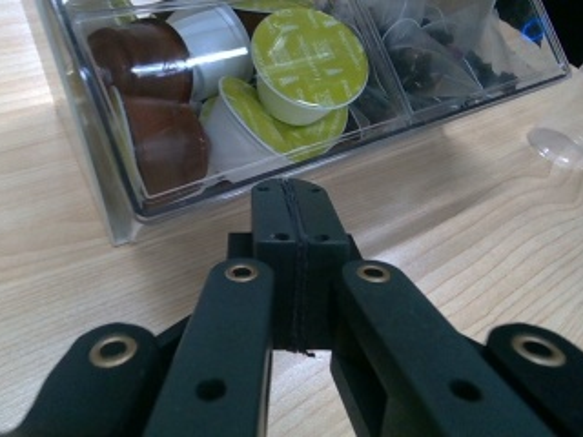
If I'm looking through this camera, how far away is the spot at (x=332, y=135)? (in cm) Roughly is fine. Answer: 18 cm
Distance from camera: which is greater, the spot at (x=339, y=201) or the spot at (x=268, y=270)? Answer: The spot at (x=339, y=201)
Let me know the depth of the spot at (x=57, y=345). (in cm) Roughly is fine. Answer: 17 cm
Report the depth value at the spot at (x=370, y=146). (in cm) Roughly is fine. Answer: 18 cm
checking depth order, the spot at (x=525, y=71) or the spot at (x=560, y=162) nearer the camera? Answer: The spot at (x=525, y=71)
